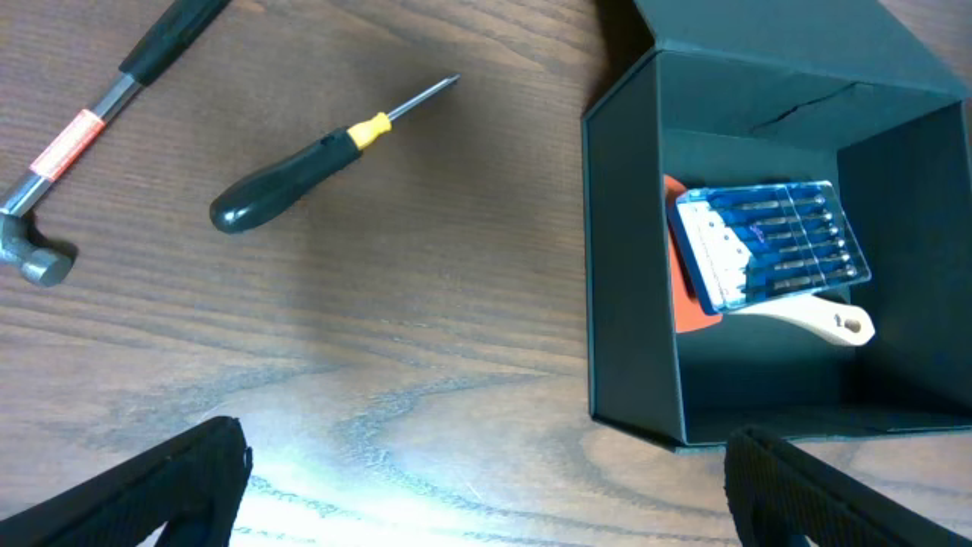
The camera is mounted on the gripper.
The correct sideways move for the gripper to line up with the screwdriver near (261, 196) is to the left.
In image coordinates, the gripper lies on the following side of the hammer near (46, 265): right.
